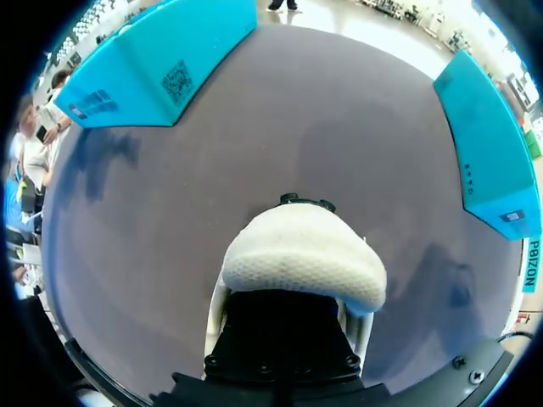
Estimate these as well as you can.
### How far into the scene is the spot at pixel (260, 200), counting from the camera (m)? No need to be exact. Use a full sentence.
The spot at pixel (260, 200) appears at a camera distance of 0.16 m.

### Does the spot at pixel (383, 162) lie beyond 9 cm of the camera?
Yep

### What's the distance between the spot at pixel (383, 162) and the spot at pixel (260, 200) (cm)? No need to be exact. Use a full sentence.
The direct distance between the spot at pixel (383, 162) and the spot at pixel (260, 200) works out to 14 cm.

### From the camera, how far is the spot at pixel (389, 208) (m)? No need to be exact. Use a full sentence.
Measured from the camera, the spot at pixel (389, 208) is 0.16 m away.

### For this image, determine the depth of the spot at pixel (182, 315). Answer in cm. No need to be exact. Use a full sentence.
The distance from the camera to the spot at pixel (182, 315) is 13 cm.

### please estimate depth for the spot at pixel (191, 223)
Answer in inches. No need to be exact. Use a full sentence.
The spot at pixel (191, 223) is at a depth of 6 in.

